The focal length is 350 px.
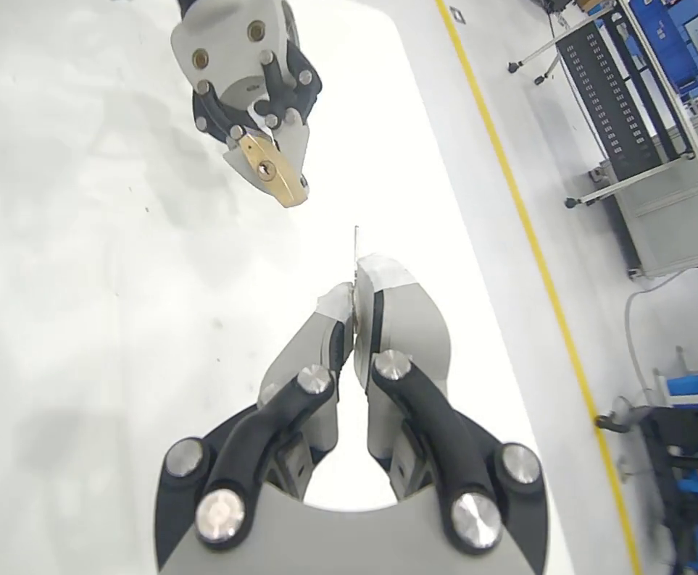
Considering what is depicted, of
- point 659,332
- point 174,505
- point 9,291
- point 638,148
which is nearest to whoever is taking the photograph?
point 174,505

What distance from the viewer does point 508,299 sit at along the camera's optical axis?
1.79 meters

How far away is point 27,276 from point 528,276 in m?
2.12

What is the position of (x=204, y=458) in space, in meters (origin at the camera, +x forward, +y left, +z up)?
(0.067, 0.028, -0.034)

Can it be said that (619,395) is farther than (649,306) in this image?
No

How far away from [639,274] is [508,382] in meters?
3.11

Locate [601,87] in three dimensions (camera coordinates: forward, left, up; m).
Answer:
(2.170, -1.661, 1.307)

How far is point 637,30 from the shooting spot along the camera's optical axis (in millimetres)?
1837

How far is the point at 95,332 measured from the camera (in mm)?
261

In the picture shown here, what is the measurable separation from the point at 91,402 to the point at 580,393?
7.555ft

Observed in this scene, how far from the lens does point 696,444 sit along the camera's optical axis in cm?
169.2

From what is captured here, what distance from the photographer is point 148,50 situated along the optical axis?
337 millimetres

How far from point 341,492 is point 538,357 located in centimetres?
178.1

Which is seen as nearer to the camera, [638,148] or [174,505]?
[174,505]

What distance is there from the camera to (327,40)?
1.565 ft

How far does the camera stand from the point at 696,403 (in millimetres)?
2300

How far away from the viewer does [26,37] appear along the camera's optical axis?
0.909 feet

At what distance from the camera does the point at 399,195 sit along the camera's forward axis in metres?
0.47

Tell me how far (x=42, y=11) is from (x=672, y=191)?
11.295 ft

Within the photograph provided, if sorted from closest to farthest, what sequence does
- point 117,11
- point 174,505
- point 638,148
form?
1. point 174,505
2. point 117,11
3. point 638,148

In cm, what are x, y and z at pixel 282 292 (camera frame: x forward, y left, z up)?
(35.1, 6.5, -0.4)

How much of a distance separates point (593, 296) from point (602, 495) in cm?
121.3
